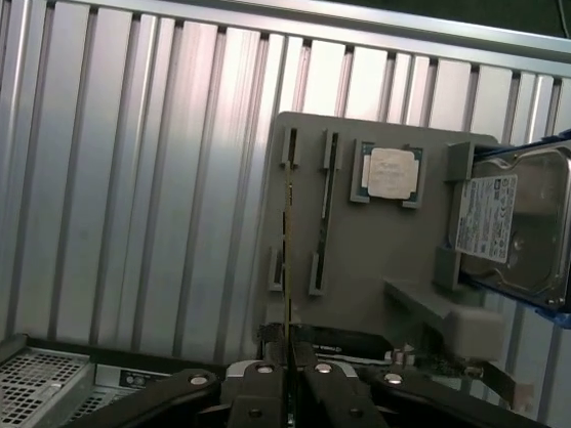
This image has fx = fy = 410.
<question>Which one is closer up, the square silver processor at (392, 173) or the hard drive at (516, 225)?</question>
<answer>hard drive</answer>
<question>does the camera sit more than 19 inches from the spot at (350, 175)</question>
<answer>no</answer>
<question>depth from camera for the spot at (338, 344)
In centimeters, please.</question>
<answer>30.2</answer>
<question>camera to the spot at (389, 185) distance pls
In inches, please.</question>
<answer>14.1</answer>
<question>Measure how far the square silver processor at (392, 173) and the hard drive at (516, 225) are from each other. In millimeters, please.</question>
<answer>112</answer>
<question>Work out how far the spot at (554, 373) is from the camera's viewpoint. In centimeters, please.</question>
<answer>39.9</answer>
